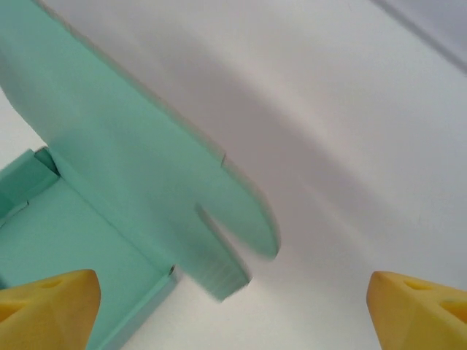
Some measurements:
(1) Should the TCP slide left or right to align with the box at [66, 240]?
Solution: Should be left.
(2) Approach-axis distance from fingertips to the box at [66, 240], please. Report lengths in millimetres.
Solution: Something like 120 millimetres.
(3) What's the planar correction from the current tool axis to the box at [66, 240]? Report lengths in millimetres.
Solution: Move the gripper 143 millimetres left and 81 millimetres down.
